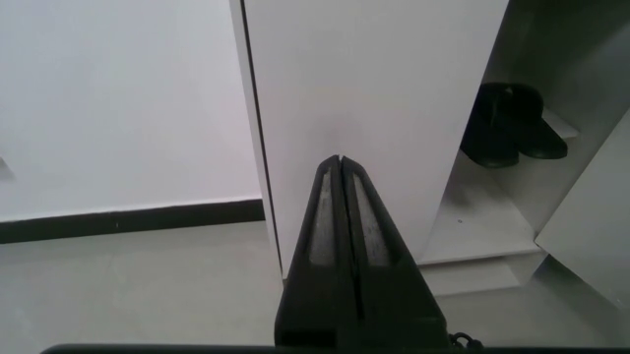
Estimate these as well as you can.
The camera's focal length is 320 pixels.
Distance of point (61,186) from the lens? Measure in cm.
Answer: 59.6 centimetres
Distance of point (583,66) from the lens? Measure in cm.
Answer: 41.3 centimetres
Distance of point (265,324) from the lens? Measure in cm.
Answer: 53.9 centimetres
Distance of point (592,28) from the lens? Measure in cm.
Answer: 39.8 centimetres
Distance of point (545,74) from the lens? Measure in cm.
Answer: 47.5 centimetres
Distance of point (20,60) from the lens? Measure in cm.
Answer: 45.1 centimetres
